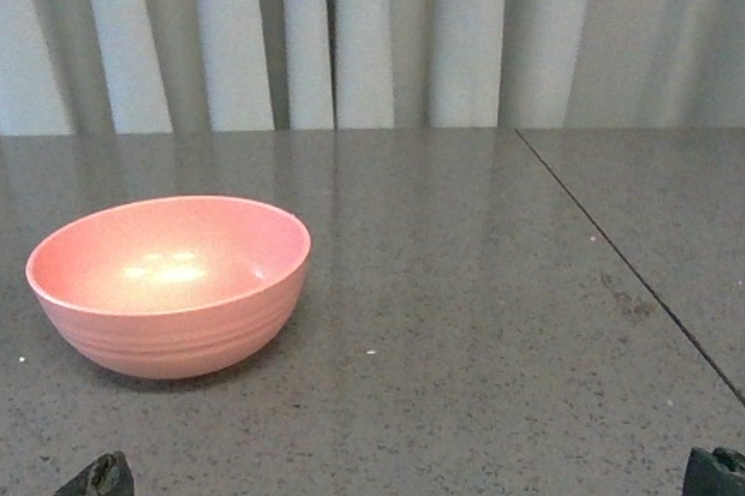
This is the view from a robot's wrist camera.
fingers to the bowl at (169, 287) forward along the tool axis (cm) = 26.9
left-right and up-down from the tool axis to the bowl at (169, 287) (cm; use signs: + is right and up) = (-10.2, -11.3)
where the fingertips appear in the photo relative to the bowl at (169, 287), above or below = below
